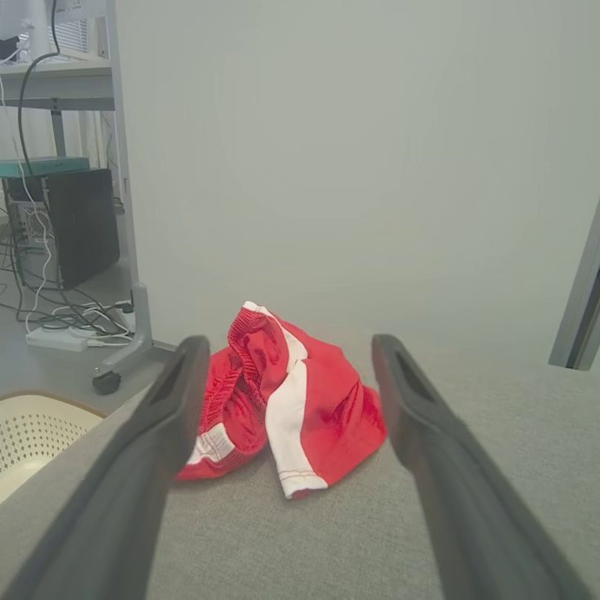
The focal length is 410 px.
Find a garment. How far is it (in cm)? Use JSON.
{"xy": [292, 402], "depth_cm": 32.3}
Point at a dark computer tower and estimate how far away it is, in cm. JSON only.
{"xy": [62, 222], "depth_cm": 160.9}
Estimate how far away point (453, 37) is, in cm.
63.2
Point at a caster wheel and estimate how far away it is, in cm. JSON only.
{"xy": [107, 382], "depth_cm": 103.7}
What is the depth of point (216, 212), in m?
0.909
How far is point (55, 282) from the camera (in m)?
1.670
